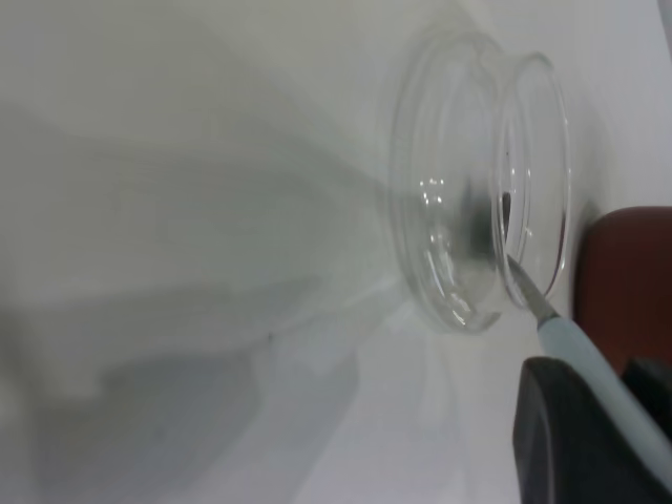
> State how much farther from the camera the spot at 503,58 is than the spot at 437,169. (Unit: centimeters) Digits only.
3.9
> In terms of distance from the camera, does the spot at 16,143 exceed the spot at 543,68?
no
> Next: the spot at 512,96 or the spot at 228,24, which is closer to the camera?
spot at 228,24
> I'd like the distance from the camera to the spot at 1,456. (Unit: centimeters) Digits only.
8.4
